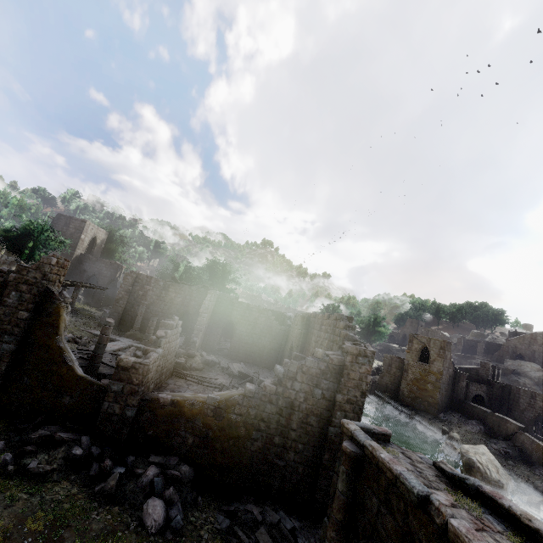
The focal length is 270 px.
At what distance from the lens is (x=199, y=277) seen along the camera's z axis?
47.0 meters

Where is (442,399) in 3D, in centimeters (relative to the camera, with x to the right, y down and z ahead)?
(2592, 1936, 4116)

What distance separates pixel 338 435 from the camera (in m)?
12.0

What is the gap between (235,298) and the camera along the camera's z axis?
32.7 meters

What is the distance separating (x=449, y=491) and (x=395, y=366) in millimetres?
47376

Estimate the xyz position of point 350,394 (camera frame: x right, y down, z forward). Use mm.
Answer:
(3588, 5584, 12281)

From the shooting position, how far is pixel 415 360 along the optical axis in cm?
4503

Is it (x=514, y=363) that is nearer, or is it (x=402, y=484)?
(x=402, y=484)

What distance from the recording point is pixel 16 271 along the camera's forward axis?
11.9 m

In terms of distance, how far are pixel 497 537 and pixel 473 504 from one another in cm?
111

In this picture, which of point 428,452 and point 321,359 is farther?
point 428,452

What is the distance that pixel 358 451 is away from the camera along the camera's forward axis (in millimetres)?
7465

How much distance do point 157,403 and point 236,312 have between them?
66.4 feet

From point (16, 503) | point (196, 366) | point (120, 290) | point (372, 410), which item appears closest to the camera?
point (16, 503)

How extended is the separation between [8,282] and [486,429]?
50561mm

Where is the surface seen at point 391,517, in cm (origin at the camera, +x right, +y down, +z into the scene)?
(263, 540, 595)

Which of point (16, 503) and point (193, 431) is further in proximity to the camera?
point (193, 431)

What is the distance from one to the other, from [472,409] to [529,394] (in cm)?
944

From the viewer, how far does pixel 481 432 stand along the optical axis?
3534 centimetres

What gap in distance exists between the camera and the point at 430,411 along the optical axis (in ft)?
134

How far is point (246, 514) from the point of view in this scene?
1050 cm

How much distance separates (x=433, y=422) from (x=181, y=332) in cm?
3808

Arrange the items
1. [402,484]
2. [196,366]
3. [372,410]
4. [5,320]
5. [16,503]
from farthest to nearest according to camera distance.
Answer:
[372,410]
[196,366]
[5,320]
[16,503]
[402,484]
